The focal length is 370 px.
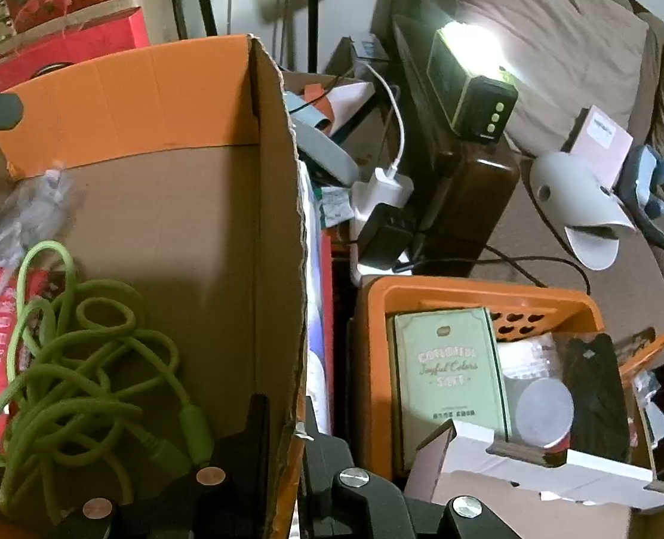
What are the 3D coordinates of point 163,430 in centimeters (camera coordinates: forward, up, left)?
(14.8, -7.5, 7.8)

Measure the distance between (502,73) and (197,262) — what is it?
34.6 cm

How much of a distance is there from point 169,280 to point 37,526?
0.534ft

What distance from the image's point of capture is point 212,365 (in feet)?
0.560

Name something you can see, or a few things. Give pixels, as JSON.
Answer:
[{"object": "green cable", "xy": [78, 367]}]

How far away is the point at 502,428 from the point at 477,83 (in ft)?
1.005

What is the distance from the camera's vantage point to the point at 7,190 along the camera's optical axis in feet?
0.757

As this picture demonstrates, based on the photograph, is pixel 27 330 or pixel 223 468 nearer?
pixel 223 468

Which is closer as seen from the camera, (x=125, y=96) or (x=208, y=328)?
(x=208, y=328)

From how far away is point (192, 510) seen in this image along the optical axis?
0.060 meters

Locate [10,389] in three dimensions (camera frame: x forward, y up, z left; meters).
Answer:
(0.104, -0.047, 0.134)

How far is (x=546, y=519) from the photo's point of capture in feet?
0.611

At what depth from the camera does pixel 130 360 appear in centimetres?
16.4

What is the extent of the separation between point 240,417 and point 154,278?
0.323 feet

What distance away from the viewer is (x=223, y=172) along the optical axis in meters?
0.258

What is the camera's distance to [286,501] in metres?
0.071

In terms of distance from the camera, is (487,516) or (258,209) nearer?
(487,516)

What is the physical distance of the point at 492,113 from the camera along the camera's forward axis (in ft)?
1.100
